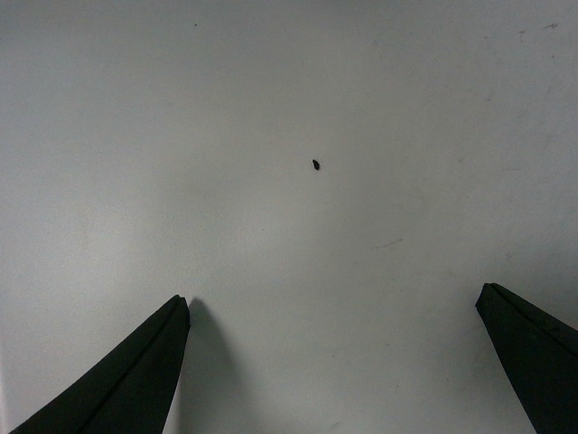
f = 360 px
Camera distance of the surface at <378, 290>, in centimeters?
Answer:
The camera is 10.1 cm from the surface at <378, 290>.
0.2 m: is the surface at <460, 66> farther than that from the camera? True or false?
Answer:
False
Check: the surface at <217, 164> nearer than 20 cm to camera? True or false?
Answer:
True
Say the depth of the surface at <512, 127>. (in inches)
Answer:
Depth: 4.2 in.
